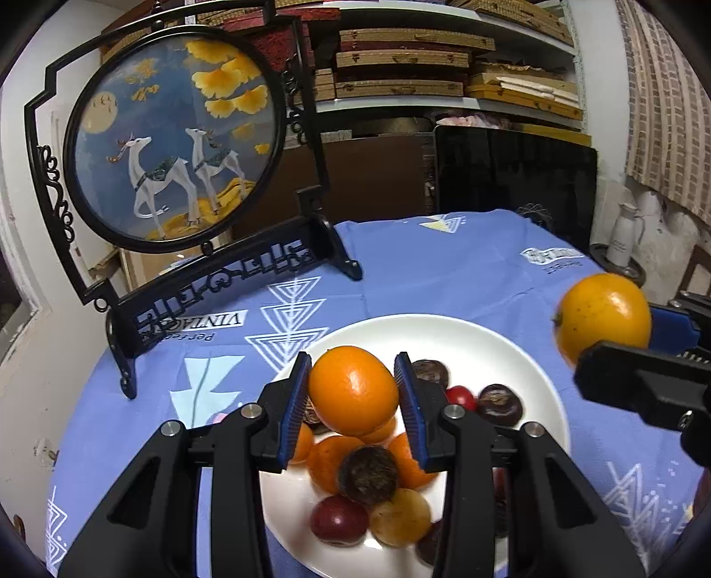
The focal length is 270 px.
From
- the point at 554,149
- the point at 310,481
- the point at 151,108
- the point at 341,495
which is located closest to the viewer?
the point at 341,495

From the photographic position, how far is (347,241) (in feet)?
1.68

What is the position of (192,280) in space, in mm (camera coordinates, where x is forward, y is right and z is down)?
(329, -219, -16)

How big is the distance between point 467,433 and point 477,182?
1125mm

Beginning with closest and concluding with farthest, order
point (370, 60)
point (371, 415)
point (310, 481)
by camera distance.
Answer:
point (371, 415) < point (310, 481) < point (370, 60)

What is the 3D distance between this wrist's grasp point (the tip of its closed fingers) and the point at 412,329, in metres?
0.16

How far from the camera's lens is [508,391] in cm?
19.4

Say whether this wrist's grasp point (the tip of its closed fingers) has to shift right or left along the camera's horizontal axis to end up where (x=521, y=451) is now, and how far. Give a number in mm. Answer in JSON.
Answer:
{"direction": "right", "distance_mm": 49}

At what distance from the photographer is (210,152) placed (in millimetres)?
276

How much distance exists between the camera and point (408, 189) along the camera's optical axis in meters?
1.05

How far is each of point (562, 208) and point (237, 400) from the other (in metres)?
1.44

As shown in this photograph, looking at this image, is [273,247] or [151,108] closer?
[151,108]

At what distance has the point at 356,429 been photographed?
0.09 meters

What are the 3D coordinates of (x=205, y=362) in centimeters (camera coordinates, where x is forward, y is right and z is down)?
(29.4, -17.9, 8.6)

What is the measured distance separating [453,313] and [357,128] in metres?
0.97

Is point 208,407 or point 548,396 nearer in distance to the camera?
point 548,396

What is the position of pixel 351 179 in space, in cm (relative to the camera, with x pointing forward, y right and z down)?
(102.1, 0.0, -44.7)

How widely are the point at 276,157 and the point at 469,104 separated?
102.5cm

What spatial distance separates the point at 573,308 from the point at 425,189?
1.11 m

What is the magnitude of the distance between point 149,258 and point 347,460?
1.32 metres

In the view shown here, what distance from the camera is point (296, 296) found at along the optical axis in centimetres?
39.3

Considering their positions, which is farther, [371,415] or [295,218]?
[295,218]

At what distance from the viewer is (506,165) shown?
35.82 inches

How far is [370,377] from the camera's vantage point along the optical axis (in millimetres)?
99

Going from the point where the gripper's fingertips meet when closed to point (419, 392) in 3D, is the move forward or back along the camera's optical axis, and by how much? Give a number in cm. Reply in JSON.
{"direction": "back", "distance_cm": 4.2}

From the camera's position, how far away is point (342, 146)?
3.127 ft

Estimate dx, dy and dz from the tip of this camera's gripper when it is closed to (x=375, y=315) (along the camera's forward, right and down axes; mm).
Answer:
(209, 30, -5)
